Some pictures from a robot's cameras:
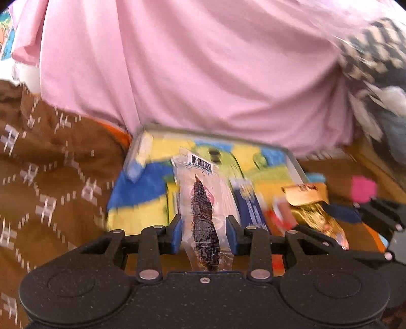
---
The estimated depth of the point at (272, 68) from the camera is 37.3 centimeters.
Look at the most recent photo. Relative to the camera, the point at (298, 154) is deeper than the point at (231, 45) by 12.5 centimeters.
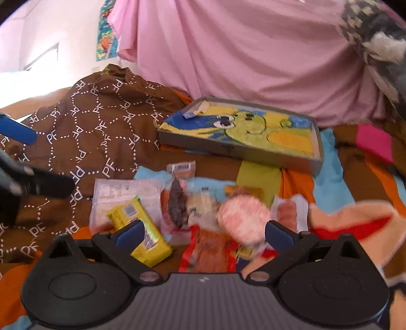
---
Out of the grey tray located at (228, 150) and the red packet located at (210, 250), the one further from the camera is the grey tray.
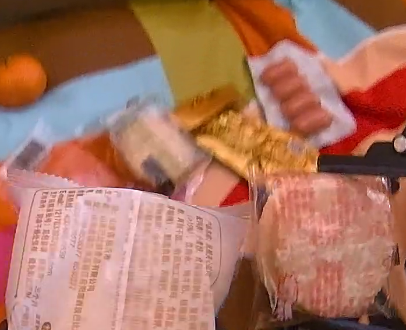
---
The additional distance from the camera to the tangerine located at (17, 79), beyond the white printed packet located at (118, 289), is 11.6 centimeters.
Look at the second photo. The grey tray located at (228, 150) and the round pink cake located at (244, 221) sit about 15.9 centimeters from each other.
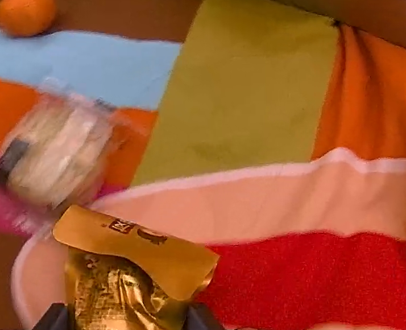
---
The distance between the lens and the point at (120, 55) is 22.0 centimeters.
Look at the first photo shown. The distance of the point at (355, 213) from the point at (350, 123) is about 46.0 centimeters.
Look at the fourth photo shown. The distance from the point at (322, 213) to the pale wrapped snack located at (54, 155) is 12.2 centimeters.
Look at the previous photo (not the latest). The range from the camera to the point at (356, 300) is 20.4 centimeters.
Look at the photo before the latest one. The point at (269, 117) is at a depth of 33.3 centimeters.
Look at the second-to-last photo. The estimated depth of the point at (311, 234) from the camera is 20.6 centimeters.
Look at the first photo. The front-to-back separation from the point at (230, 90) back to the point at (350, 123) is 7.1 centimeters.
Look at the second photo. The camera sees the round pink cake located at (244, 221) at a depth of 24.2 centimeters.
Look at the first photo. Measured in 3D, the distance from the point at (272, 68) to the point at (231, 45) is 11.2 centimeters.
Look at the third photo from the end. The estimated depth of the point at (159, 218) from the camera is 27.6 centimeters.
